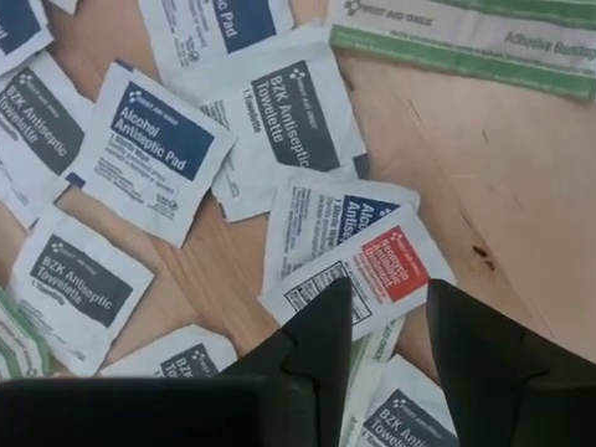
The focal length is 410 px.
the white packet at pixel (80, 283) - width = 51 millimetres.
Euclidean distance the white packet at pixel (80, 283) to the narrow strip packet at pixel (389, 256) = 121 millimetres.
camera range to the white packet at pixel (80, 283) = 157 millimetres.
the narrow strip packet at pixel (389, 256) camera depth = 137 millimetres.
